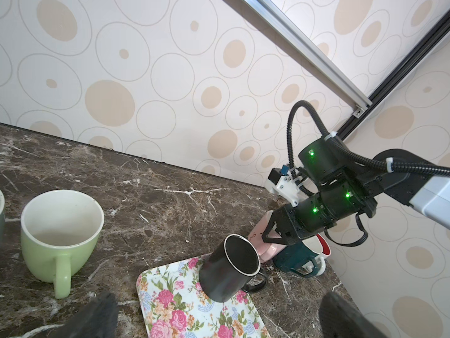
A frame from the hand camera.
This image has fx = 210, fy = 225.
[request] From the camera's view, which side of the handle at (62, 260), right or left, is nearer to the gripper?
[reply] Right.
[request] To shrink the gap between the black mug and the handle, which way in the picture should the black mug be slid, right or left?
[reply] Left.
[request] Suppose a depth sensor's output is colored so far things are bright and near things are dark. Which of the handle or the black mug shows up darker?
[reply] The handle.
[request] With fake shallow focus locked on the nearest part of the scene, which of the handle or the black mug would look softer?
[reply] The black mug.
